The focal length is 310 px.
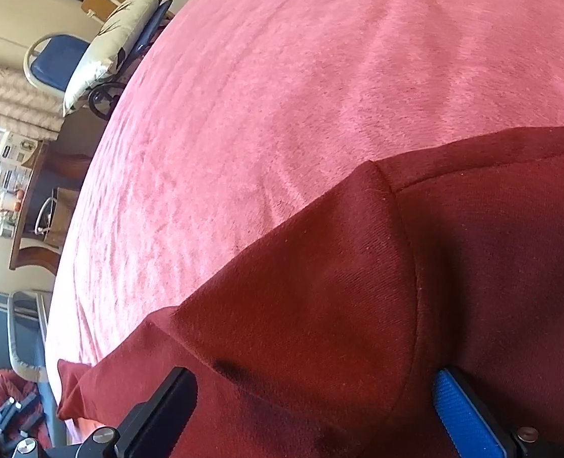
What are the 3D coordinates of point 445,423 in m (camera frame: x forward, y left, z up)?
(0.078, -0.055, -0.064)

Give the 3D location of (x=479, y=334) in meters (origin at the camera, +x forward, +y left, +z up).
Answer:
(0.086, -0.067, -0.034)

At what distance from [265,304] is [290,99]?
12.4 cm

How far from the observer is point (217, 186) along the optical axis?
0.645ft

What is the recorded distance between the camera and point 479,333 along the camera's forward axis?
0.09 m

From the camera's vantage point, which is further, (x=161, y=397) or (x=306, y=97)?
(x=306, y=97)

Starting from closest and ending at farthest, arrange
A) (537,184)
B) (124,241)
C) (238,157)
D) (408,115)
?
(537,184) < (408,115) < (238,157) < (124,241)

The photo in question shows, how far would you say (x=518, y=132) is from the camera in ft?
0.30

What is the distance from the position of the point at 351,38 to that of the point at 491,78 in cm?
9.3

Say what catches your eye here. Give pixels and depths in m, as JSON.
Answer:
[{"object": "bedspread", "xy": [313, 66], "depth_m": 0.179}]

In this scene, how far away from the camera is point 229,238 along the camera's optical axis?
0.18 metres

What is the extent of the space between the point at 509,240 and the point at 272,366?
4.12 inches

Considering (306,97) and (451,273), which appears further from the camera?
(306,97)

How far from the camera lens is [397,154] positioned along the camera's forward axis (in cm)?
12.3

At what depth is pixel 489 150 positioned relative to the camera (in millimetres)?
97

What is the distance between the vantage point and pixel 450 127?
11.6 cm

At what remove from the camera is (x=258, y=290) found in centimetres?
13.2

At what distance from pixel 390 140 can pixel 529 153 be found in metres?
0.06
